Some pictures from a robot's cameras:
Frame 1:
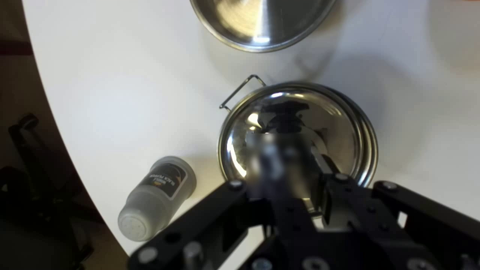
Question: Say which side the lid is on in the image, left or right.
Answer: right

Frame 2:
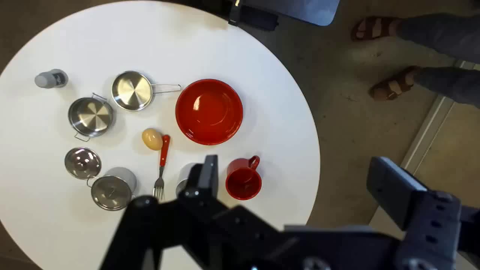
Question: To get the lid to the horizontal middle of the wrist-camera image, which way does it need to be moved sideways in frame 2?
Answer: right

